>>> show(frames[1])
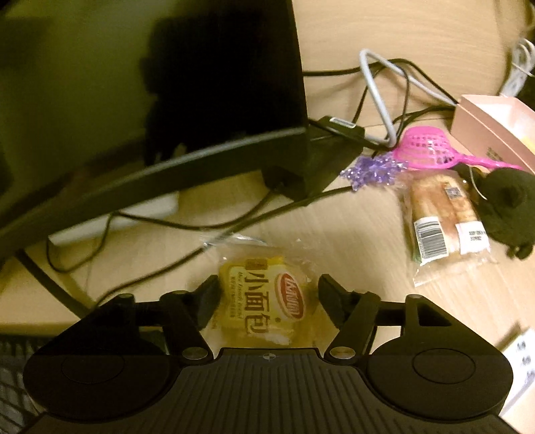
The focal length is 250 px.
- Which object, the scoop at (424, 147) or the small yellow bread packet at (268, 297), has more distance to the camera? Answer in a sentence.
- Between the scoop at (424, 147) and the small yellow bread packet at (268, 297), the one lying at greater depth is the scoop.
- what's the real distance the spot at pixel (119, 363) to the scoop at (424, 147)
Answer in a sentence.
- Measured point to point, the spot at pixel (119, 363) and the scoop at (424, 147) are 26.5cm apart.
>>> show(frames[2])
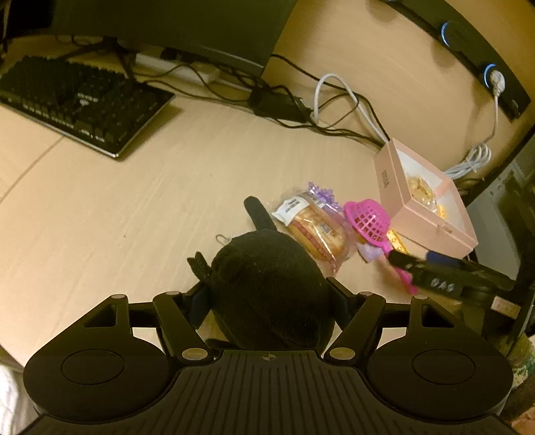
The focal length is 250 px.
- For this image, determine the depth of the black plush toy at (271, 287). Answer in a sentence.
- The camera sees the black plush toy at (271, 287) at a depth of 11.2cm.
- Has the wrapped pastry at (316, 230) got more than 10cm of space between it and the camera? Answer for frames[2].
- yep
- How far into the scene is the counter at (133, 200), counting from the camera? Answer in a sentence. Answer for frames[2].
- The depth of the counter at (133, 200) is 23.1cm.
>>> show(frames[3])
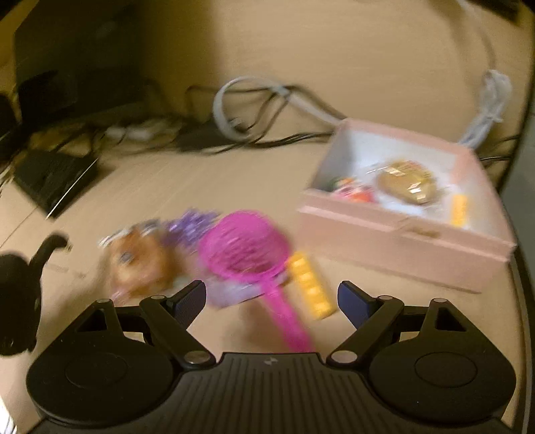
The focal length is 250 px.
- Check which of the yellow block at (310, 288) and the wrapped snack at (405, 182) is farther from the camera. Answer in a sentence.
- Out of the yellow block at (310, 288) and the wrapped snack at (405, 182), the one further from the camera is the wrapped snack.
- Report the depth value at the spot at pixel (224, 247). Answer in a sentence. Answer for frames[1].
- In camera coordinates, the spot at pixel (224, 247) has a depth of 18.8cm.
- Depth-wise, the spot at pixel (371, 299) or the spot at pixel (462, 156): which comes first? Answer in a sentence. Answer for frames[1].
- Between the spot at pixel (371, 299) and the spot at pixel (462, 156), the one more in the foreground is the spot at pixel (371, 299).
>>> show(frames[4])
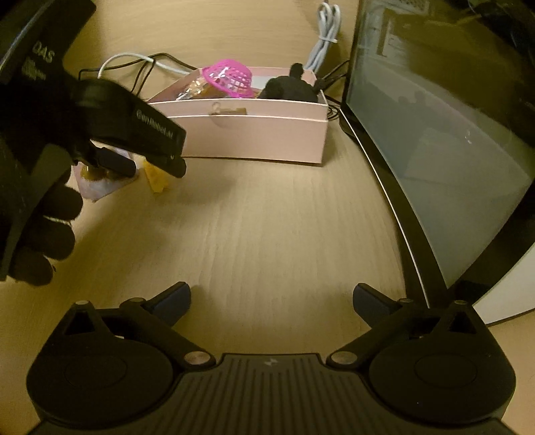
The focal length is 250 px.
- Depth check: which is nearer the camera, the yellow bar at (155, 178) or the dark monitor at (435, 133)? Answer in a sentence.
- Of the yellow bar at (155, 178) and the dark monitor at (435, 133), the shallower in depth is the dark monitor.
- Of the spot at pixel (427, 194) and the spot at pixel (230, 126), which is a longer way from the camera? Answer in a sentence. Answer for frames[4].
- Of the spot at pixel (427, 194) and the spot at pixel (230, 126), the one farther from the camera is the spot at pixel (230, 126).
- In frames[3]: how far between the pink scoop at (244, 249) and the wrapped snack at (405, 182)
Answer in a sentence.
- From the pink scoop at (244, 249) to the wrapped snack at (405, 182) it is 20.8cm.
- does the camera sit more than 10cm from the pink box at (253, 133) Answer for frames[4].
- yep
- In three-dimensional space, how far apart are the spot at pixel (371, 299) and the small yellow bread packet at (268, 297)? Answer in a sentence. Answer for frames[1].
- The spot at pixel (371, 299) and the small yellow bread packet at (268, 297) sit about 5.0cm from each other.
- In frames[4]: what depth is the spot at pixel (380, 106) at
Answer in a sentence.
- The camera sees the spot at pixel (380, 106) at a depth of 23.2cm.
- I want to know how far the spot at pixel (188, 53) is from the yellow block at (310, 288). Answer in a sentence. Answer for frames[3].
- The distance from the spot at pixel (188, 53) to the yellow block at (310, 288) is 45.3cm.
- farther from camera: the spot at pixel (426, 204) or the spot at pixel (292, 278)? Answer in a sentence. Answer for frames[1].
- Measured from the camera, the farther of the spot at pixel (426, 204) and the spot at pixel (292, 278) is the spot at pixel (426, 204).
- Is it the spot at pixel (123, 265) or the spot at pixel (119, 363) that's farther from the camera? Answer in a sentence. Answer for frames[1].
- Of the spot at pixel (123, 265) and the spot at pixel (119, 363), the one sitting further away is the spot at pixel (123, 265).
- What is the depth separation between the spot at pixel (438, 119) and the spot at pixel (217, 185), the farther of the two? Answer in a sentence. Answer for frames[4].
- The depth gap between the spot at pixel (438, 119) and the farther spot at pixel (217, 185) is 9.7cm.
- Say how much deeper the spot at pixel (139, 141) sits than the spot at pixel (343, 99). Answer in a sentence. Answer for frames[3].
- Relative to the camera, the spot at pixel (139, 141) is deeper than the spot at pixel (343, 99) by 11.7cm.
